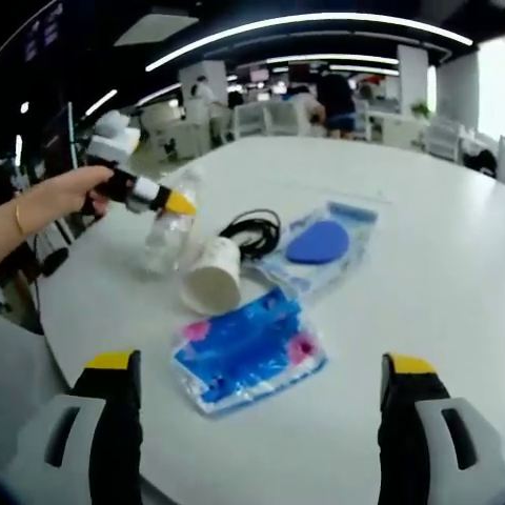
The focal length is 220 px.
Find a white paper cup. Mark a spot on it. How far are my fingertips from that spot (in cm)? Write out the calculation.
Where the fingertips would meet: at (276, 347), depth ≈ 12.8 cm
White paper cup: at (214, 276), depth ≈ 22.9 cm
Ahead = object depth - fingertip depth = 22.9 - 12.8 = 10.1 cm
Right of the fingertips ≈ -5.7 cm
Down from the fingertips ≈ -3.5 cm
Distance = sqrt(ahead^2 + right^2 + down^2) = sqrt(10.1^2 + (-5.7)^2 + (-3.5)^2) = 12.1 cm
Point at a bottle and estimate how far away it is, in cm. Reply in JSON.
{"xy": [166, 235], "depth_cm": 28.7}
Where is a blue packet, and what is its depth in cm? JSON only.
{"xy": [248, 352], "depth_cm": 19.3}
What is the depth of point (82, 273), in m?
0.360
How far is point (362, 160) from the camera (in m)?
0.631
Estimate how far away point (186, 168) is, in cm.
76.4
